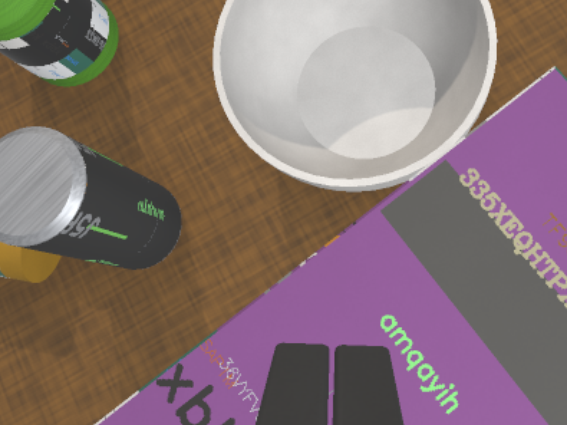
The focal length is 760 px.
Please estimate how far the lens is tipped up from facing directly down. 15 degrees
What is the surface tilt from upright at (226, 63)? 5 degrees
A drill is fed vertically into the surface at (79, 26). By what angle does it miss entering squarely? 90 degrees
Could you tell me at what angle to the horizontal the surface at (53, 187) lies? 0 degrees
